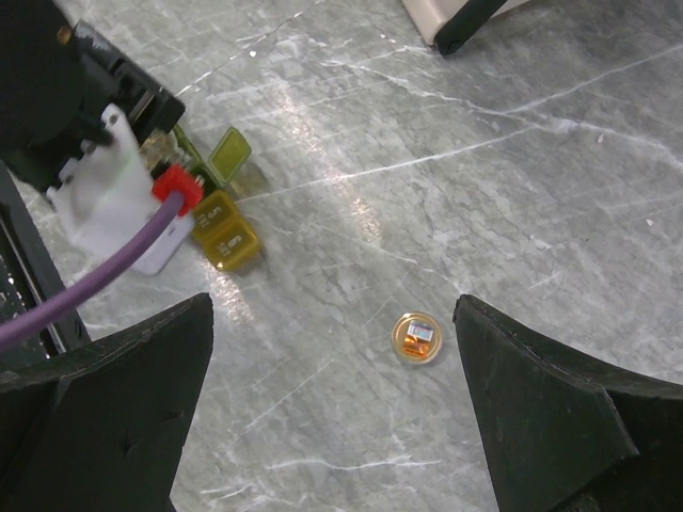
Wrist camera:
how far between point [474, 159] and the small round cap seen at [416, 338]
Answer in cm. Round it.
16 centimeters.

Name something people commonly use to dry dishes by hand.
People commonly use a tea towel to dry dishes by hand.

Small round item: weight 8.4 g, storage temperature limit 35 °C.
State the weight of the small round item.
The small round item weighs 8.4 g.

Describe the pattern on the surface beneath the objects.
It has a grey marble pattern with thin white veins running across it.

Point [429, 219] — depth? Answer in cm. Round it.
34 centimeters.

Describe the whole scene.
A grey marble-look surface is seen from above, with two dark gripper fingers reaching in from the bottom. A small round item with orange and white inside lies between them, and a yellow and green plastic case with lettering sits at the left. A purple cable with a red connector and dark robot parts partly cover the upper left.

Is point [461, 408] more distant from the camera than 10 centimeters? (yes/no)
Yes.

Is the small round cap seen at [416, 338] in front of point [29, 289], as seen from the camera? (yes/no)
Yes.

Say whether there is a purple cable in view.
Yes, there is.

